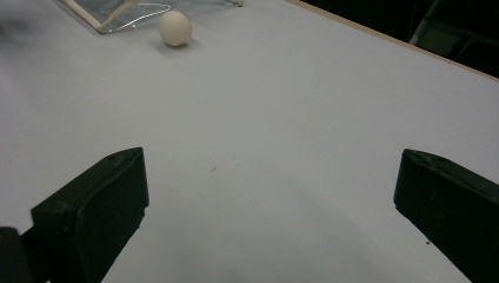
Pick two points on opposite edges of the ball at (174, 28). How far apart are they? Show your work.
Actual size: about 3.8 cm
Edge pixels: (159, 28), (192, 28)
Size in pixels = 192 - 159 = 33 px
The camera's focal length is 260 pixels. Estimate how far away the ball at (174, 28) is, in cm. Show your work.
Distance from the camera = focal length * actual size / size in pixels = 260 * 3.8 / 33 = 29.9 cm
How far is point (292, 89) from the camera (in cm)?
28.2
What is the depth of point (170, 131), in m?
0.216
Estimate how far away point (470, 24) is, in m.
1.072
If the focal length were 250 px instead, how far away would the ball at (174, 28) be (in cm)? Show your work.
Distance from the camera = focal length * actual size / size in pixels = 250 * 3.8 / 33 = 28.8 cm
